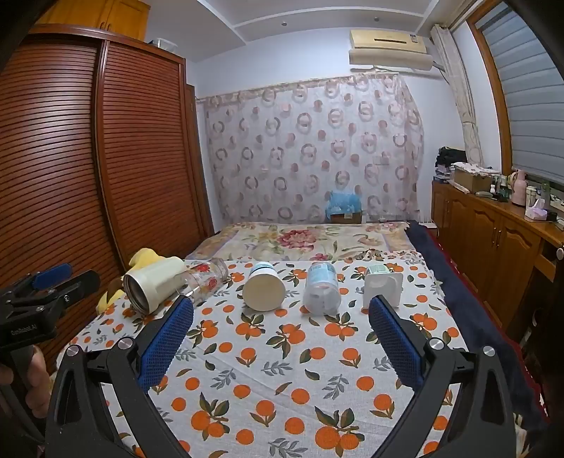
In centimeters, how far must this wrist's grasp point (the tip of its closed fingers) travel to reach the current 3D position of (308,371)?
16.8

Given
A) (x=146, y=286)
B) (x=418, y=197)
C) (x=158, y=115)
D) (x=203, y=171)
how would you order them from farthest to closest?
(x=203, y=171) > (x=418, y=197) > (x=158, y=115) > (x=146, y=286)

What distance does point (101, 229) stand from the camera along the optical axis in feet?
2.479

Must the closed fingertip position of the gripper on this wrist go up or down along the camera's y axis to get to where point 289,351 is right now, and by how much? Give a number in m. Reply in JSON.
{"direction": "down", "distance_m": 0.118}

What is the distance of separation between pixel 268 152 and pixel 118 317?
2.134m

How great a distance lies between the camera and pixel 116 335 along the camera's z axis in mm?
294

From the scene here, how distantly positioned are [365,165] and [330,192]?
18.33 inches

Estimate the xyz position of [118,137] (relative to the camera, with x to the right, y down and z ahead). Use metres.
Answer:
(-0.809, -0.502, 0.769)

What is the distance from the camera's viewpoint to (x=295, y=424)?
16.3 centimetres

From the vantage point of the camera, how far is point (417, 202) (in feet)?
6.395

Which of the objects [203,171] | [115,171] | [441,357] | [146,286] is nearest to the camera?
[441,357]

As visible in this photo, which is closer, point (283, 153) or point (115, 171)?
point (115, 171)

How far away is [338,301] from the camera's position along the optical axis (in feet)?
1.049

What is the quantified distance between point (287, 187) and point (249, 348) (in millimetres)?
2107

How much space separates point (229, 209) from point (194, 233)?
109.9cm

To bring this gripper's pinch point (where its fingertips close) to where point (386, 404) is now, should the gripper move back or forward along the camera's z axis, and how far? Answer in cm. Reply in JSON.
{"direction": "forward", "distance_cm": 3.4}

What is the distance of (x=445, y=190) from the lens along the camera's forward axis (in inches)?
61.95

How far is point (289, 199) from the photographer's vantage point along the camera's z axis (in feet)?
7.561

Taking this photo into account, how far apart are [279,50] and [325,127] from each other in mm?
1091

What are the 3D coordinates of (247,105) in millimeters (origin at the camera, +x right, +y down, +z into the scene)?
(-364, -1447, 2032)

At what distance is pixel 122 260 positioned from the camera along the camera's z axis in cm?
85.0

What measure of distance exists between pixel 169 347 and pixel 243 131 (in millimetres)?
2426

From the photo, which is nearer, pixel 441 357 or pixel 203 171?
pixel 441 357

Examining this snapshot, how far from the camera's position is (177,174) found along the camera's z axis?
1.272 meters

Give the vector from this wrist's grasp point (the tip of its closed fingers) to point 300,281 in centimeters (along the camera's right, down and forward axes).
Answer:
(3.9, 5.2, 30.4)

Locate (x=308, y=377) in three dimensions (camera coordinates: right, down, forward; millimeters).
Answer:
(34, 169, 223)

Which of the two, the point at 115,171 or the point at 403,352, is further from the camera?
the point at 115,171
